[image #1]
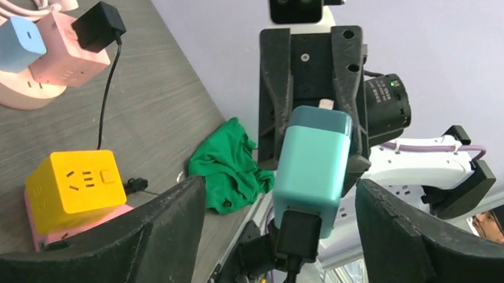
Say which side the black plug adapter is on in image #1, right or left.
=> left
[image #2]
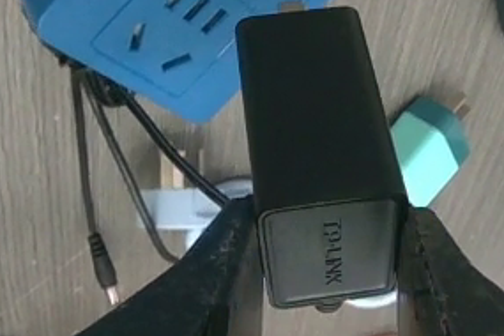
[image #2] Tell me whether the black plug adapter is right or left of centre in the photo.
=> right
